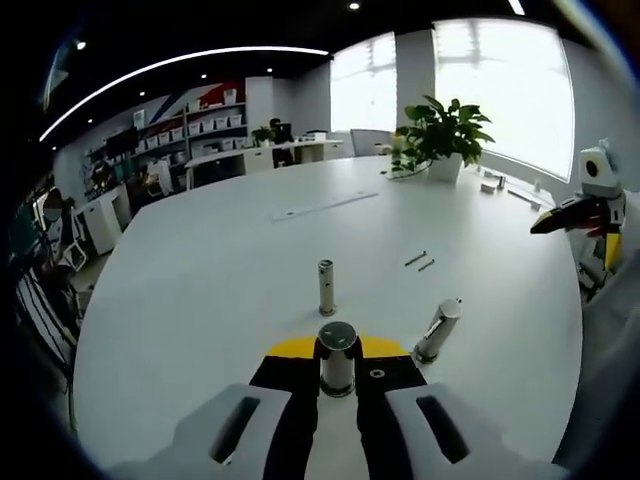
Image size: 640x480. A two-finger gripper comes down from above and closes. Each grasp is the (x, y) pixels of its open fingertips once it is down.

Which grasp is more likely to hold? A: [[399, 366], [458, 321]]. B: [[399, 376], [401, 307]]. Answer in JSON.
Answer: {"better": "A", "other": "slips"}

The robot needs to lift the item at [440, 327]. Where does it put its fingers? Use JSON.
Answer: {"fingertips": [[416, 320], [442, 354]]}

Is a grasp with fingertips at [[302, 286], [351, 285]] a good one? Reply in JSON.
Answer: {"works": true}

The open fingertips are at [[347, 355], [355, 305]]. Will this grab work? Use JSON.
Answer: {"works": false, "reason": "misses"}

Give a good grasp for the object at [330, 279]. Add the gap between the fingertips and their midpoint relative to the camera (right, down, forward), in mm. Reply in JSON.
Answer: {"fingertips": [[310, 289], [343, 286]], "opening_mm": 33, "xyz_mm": [-7, 44, 204]}

